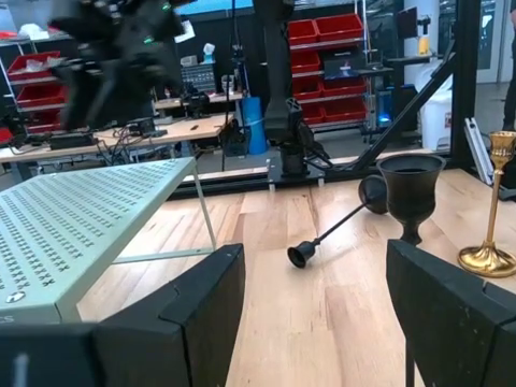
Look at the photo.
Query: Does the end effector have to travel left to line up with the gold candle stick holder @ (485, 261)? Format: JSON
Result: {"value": false}
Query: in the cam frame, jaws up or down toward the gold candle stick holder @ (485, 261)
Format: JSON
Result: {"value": "down"}
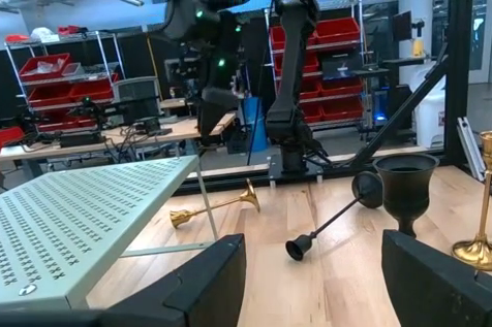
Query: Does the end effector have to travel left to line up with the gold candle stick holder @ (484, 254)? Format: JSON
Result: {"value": false}
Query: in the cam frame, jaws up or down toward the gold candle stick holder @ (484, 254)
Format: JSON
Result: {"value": "down"}
